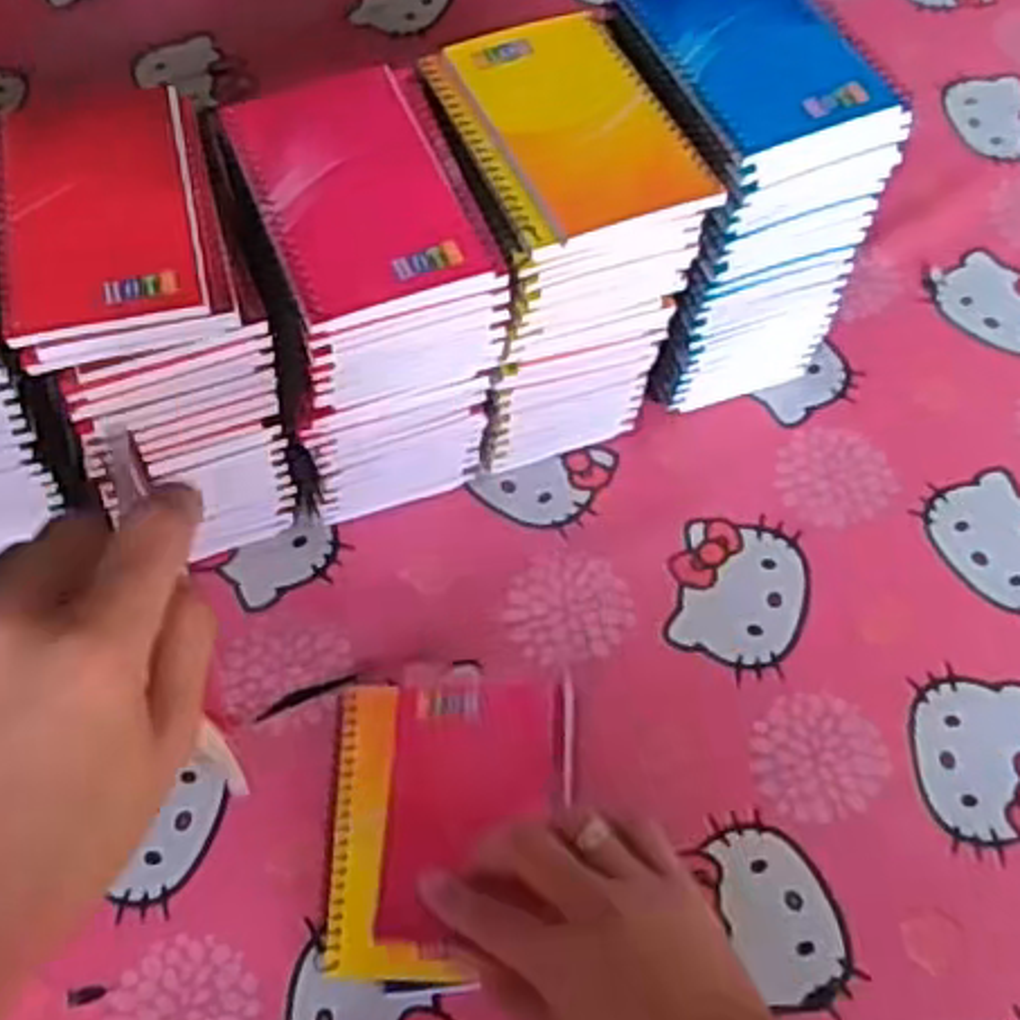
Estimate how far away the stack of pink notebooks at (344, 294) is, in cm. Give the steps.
Opposite edges: (332, 77), (427, 499)
Actual size: about 21.6 cm
Size in the image = sqrt((427 - 332)^2 + (499 - 77)^2) = 433 px
Focal length: about 1260 px
Depth = focal length * actual size / size in the image = 1260 * 21.6 / 433 = 62.9 cm
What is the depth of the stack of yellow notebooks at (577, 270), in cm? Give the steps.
Opposite edges: (553, 16), (618, 434)
Actual size: about 22.0 cm
Size in the image = sqrt((618 - 553)^2 + (434 - 16)^2) = 423 px
Depth = focal length * actual size / size in the image = 1260 * 22.0 / 423 = 65.5 cm
